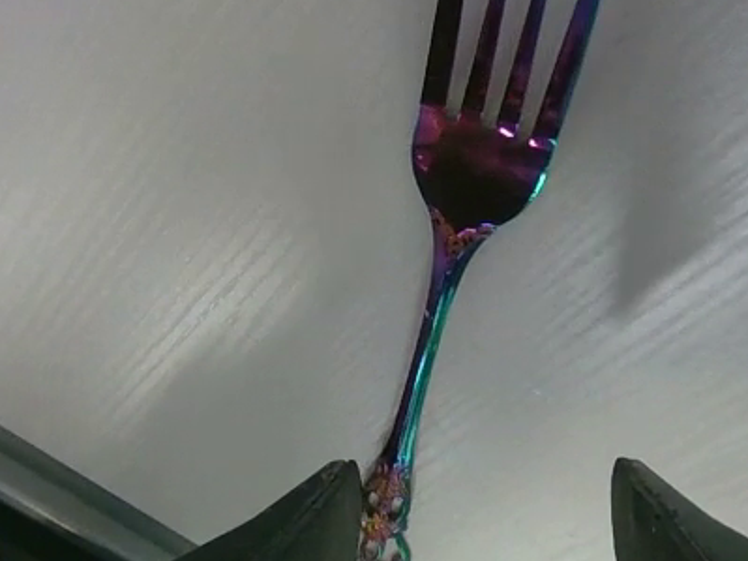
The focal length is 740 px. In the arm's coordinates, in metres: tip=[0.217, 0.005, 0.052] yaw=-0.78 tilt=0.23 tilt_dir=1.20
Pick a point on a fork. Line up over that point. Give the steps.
Fork: pixel (478, 164)
Where the gripper would land: (498, 374)
Error right in the picture ≈ -0.003 m
Error up in the picture ≈ 0.054 m
Picture right, in the arm's axes = (cos(yaw), sin(yaw)) = (cos(-0.78), sin(-0.78)) = (0.711, -0.703)
Picture up, in the arm's axes = (-sin(yaw), cos(yaw)) = (0.703, 0.711)
Move = error right · picture right + error up · picture up = -0.003 · (0.711, -0.703) + 0.054 · (0.703, 0.711) = (0.036, 0.041) m
Goal = tip + move = (0.217, 0.005) + (0.036, 0.041) = (0.253, 0.046) m
Distance to move = √(0.036² + 0.041²) = 0.055 m
Lined up before the move (within 0.02 m)? 0.055 ≥ 0.02, so no
